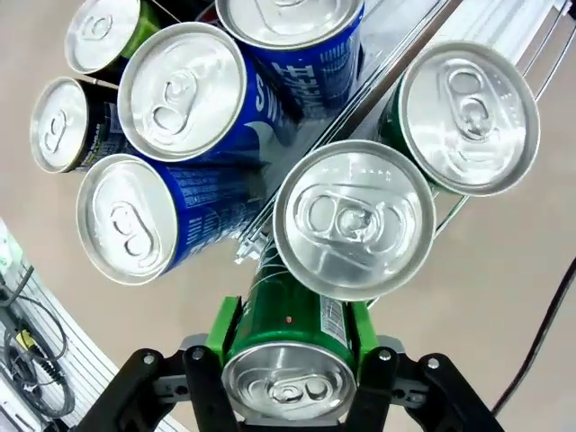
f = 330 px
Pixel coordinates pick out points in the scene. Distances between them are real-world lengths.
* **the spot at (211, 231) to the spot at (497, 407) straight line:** 32 centimeters
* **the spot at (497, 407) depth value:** 24 centimeters
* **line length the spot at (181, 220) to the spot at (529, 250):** 26 centimeters
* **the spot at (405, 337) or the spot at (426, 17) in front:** The spot at (426, 17)
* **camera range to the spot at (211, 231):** 14 centimeters
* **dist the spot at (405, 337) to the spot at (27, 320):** 73 centimeters
